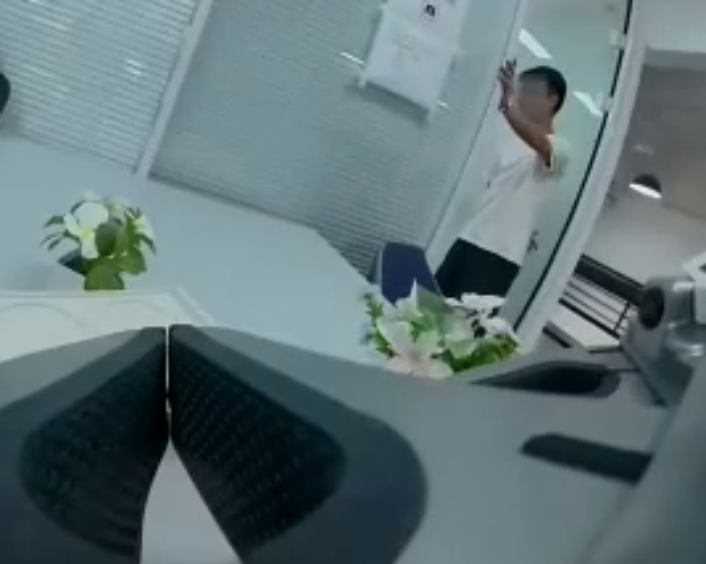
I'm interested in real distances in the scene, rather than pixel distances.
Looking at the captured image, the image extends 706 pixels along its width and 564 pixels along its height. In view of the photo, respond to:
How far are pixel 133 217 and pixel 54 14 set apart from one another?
2.614 ft

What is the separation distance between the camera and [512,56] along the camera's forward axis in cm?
147.3

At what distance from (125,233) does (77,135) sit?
0.74 m

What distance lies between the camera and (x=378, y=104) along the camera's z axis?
4.123 ft

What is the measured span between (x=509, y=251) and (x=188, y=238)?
5.395ft

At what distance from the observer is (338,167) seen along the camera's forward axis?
4.219 ft

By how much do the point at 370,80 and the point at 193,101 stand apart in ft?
1.88

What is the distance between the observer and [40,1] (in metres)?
0.60

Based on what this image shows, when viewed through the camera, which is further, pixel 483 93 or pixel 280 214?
pixel 483 93

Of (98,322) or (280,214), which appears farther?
(280,214)

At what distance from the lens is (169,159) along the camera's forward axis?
994 millimetres

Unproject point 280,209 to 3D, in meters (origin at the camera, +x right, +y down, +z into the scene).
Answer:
(-0.217, -0.220, 1.250)

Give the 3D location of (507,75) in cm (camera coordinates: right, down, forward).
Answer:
(63.8, -71.9, 147.9)

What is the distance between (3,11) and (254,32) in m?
0.71

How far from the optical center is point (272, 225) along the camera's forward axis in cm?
115.2

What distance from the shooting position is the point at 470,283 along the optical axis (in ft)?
6.38

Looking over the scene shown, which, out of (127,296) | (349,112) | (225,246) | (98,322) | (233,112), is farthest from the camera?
(349,112)

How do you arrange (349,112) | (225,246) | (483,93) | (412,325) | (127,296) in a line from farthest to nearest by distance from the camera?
(483,93) → (349,112) → (225,246) → (412,325) → (127,296)

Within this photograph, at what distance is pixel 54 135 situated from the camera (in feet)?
2.59

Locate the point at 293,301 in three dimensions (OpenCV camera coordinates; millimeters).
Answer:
(-104, 37, 757)

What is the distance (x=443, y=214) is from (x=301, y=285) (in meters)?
0.93

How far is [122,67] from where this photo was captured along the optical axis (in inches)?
31.48

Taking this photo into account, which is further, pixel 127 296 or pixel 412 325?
pixel 412 325
